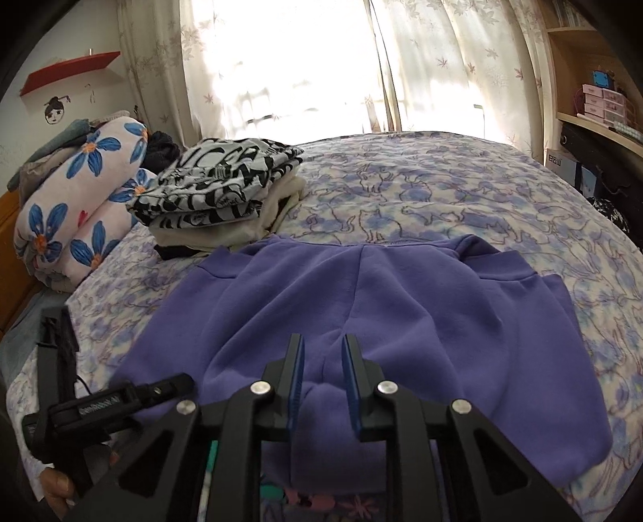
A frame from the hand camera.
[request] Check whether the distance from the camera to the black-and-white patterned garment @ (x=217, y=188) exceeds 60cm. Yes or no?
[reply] no
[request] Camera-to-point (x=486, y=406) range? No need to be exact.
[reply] Around 13cm.
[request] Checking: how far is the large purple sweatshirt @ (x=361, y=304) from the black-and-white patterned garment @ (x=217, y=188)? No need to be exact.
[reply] Straight line: 28cm.
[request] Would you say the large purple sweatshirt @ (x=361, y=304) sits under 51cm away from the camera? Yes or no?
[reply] yes
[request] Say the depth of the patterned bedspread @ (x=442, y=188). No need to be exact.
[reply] Depth: 47cm.
